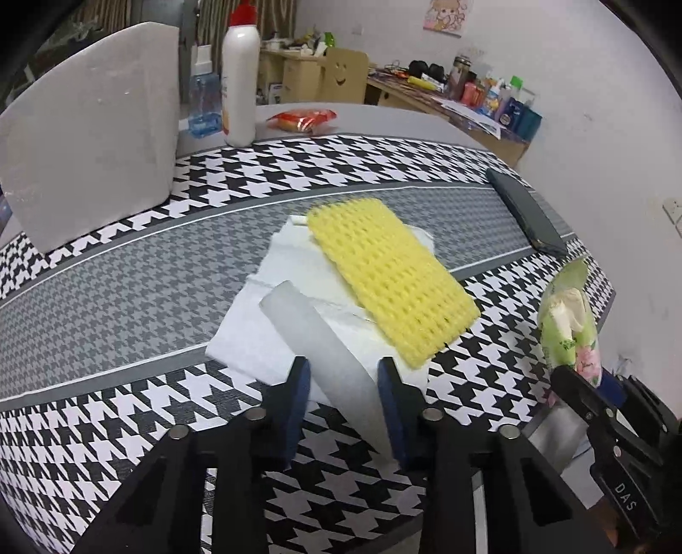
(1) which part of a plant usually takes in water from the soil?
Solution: the roots
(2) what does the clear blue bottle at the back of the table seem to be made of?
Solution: plastic
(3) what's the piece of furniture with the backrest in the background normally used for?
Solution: sitting on
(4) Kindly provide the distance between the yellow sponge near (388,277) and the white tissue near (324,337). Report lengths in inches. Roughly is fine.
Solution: Around 2 in.
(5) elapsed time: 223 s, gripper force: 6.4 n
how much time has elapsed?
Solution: 223 s
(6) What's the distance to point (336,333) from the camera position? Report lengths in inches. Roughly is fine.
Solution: Around 5 in.
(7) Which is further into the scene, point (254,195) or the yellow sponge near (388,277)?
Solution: Point (254,195).
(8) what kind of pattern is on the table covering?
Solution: it has a black, white and grey houndstooth pattern with striped bands.
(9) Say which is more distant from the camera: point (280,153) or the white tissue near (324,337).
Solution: Point (280,153).
